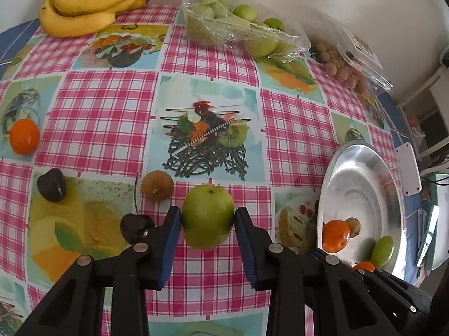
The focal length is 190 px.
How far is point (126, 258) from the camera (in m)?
0.07
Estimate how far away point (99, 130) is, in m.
0.17
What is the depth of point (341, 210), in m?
0.20
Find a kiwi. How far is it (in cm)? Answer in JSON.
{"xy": [157, 185], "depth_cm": 14.5}
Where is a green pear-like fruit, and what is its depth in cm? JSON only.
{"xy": [207, 216], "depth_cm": 11.0}
